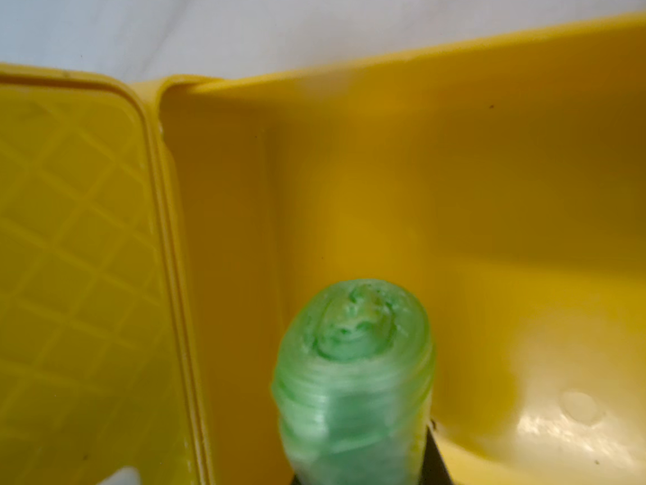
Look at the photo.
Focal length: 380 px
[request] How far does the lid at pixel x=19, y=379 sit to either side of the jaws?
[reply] Left 6.7 centimeters
